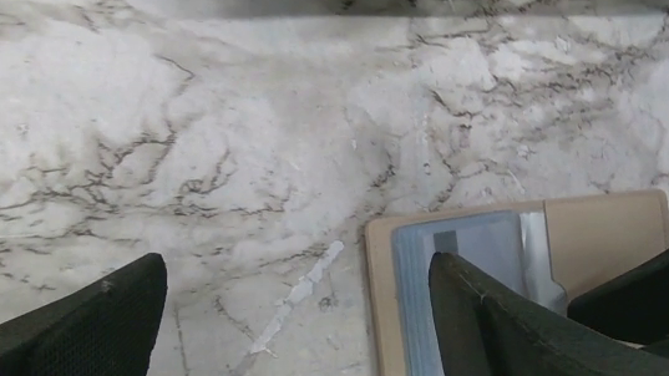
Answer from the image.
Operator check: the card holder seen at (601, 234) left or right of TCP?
right

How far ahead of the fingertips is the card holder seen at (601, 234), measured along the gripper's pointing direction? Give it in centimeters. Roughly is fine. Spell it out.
eight centimetres

